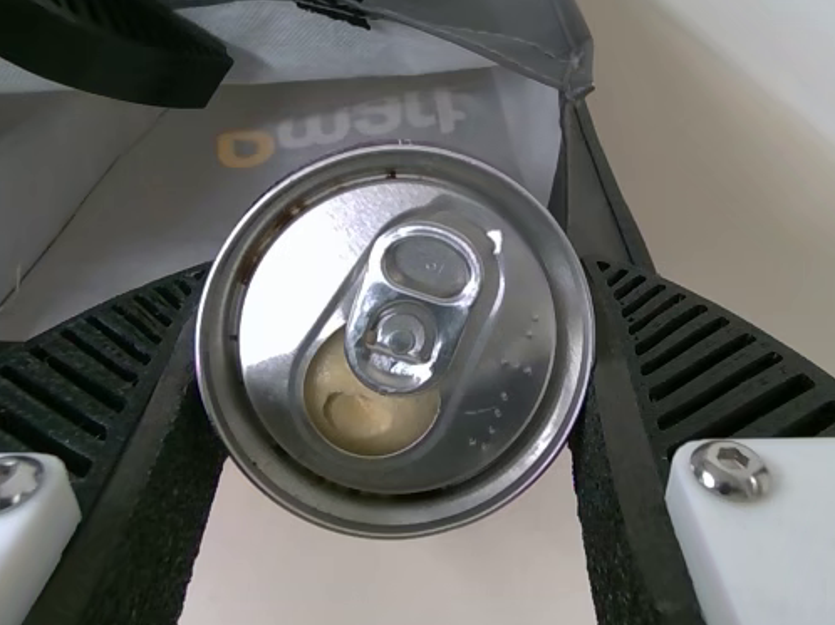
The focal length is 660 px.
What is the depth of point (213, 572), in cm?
36.8
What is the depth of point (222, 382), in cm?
9.0
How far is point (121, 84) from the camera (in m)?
0.204
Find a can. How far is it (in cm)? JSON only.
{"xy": [396, 309], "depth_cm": 9.0}
